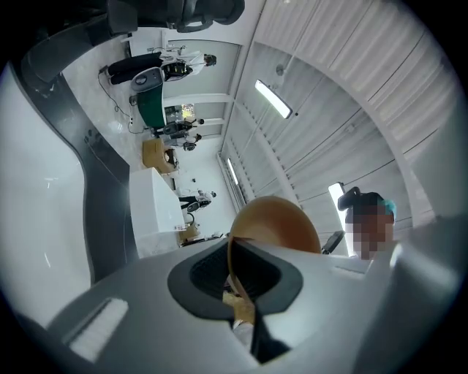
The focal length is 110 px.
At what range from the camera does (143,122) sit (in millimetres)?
2115

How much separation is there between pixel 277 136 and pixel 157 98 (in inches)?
110.55

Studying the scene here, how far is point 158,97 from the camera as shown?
1.778 metres

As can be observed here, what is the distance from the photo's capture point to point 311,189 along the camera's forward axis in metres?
1.742

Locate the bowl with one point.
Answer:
(277, 226)

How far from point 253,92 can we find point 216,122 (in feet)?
6.002

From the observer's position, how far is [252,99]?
2571 mm

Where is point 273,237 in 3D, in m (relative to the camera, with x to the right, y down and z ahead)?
(0.057, 0.072, 0.133)

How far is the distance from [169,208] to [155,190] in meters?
0.422

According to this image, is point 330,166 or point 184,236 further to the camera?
point 184,236

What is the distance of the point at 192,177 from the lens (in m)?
4.514

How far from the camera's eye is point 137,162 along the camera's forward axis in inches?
66.75

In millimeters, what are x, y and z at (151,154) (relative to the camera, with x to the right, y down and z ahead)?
(-1719, -658, 2049)

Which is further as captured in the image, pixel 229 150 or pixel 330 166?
pixel 229 150

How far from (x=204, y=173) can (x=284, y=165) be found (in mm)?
3329

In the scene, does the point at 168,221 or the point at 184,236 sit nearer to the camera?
the point at 168,221

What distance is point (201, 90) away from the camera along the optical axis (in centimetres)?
262.0

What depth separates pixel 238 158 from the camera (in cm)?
402.6
